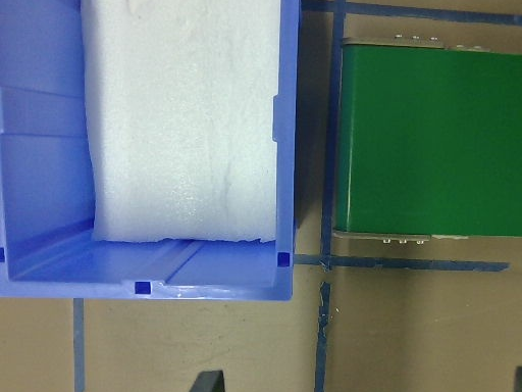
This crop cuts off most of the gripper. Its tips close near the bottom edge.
If the end effector travels 42 cm straight along where it's pointed, does it stop short of the blue bin near (51, 258)?
=> No
How big is the sideways gap from the hand to the blue bin near (51, 258), and which way? Roughly is fine.
=> Left by 23 cm
